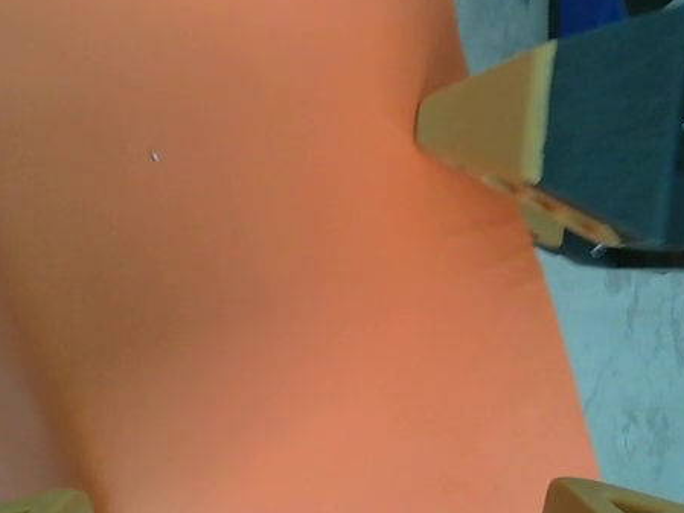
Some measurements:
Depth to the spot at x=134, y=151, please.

Its depth is about 11.0 cm.

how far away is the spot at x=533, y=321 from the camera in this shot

Around 18.2 cm.

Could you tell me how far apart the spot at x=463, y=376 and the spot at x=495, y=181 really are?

Roughly 5.4 cm.

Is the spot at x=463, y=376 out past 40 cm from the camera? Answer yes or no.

no

